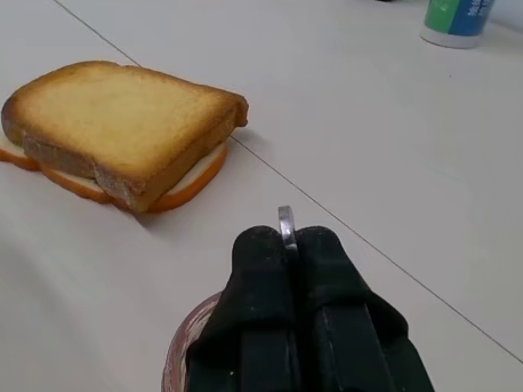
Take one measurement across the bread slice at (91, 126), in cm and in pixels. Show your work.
Actual size ≈ 12.6 cm
Endpoints: (6, 102), (202, 157)
Apparent size = √((202 - 6)² + (157 - 102)²) = 204 px
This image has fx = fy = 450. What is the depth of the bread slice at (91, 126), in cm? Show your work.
Distance = focal length × actual size / apparent size = 450 × 12.6 / 204 = 27.8 cm
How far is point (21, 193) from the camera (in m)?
0.263
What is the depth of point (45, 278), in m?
0.220
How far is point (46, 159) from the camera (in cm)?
25.9
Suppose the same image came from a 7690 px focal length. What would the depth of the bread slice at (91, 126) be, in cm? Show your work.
Distance = focal length × actual size / apparent size = 7690 × 12.6 / 204 = 475.0 cm
